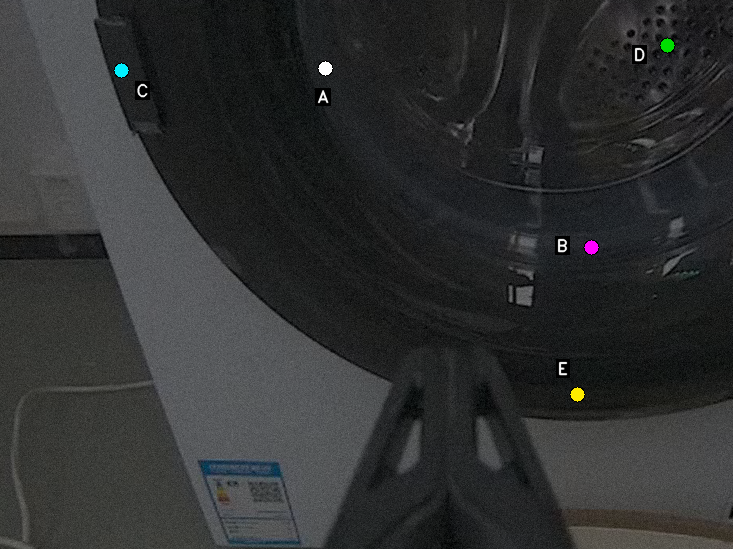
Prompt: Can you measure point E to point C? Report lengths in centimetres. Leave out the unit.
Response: 31.7

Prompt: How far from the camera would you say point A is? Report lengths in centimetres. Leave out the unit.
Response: 45.6

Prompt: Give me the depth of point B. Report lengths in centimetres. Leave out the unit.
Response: 48.5

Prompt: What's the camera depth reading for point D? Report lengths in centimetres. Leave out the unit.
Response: 43.3

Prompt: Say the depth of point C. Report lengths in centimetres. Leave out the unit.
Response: 41.7

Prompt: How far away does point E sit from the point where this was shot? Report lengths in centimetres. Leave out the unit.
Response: 47.3

